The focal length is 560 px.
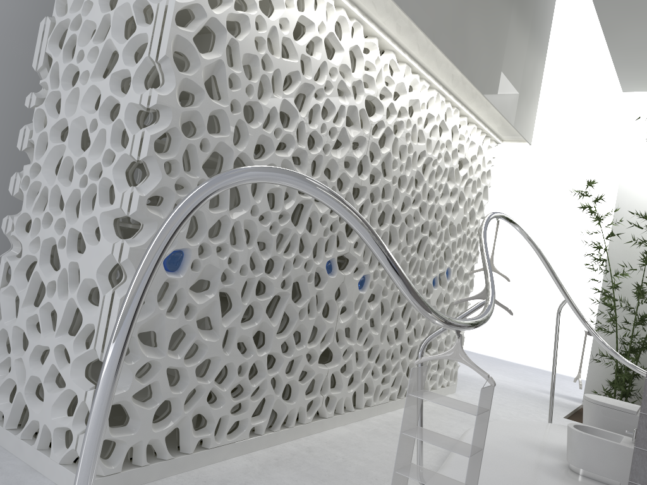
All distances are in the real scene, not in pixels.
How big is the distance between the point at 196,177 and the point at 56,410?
143 centimetres

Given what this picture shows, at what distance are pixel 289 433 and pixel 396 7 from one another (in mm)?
3119

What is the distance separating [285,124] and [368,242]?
1.82 meters

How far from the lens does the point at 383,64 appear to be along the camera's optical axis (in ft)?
14.6

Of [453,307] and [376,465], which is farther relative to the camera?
[453,307]

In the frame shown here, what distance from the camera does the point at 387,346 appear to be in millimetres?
5187

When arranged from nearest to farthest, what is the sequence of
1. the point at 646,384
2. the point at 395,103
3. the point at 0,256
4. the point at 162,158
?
the point at 646,384 → the point at 162,158 → the point at 0,256 → the point at 395,103

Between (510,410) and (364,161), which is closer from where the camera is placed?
(364,161)

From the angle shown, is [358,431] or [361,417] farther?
[361,417]

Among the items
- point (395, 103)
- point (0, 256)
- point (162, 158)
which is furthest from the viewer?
point (395, 103)

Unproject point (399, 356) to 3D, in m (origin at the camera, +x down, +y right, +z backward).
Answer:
(1.11, 0.73, -5.43)

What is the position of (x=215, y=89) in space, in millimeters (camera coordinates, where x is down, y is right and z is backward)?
(-862, -612, -3164)

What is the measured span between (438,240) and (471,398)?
6.89 ft

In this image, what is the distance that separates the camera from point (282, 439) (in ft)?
13.2

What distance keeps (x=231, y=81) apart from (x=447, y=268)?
3679 millimetres

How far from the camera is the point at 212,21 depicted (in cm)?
300

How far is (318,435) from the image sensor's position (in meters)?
4.34

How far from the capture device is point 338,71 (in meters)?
3.97

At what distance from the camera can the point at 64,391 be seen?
290 cm

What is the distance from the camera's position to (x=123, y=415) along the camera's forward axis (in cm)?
373

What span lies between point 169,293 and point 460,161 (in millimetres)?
4160

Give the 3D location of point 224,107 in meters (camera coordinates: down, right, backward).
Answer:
(-0.75, -0.55, -3.13)

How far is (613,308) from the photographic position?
7171 mm
